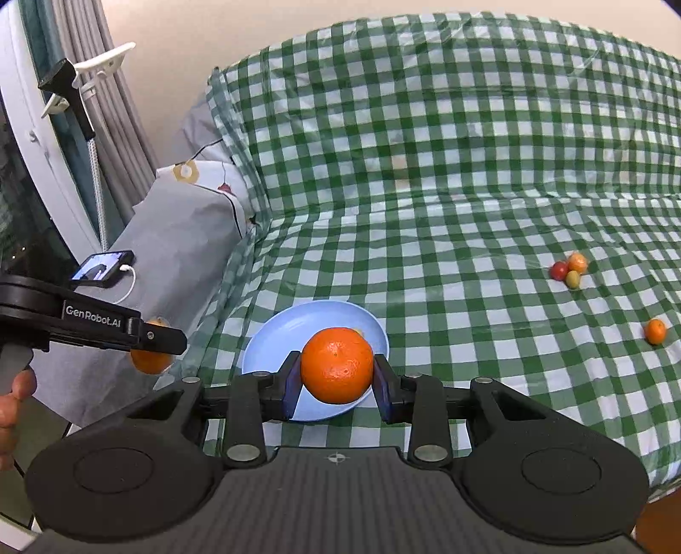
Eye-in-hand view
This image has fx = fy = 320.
need distance point <178, 284> to point <326, 63>
A. 828 mm
B. 1253 mm
C. 547 mm
C
Point <524, 370> is how far from the camera?
A. 190 mm
B. 339 mm
B
Find the depth of point <505, 130>.
A. 1570 mm
B. 572 mm
C. 948 mm
D. 2602 mm
B
Estimate the distance from the camera to point <199, 188>.
A. 607 mm
B. 405 mm
C. 270 mm
A
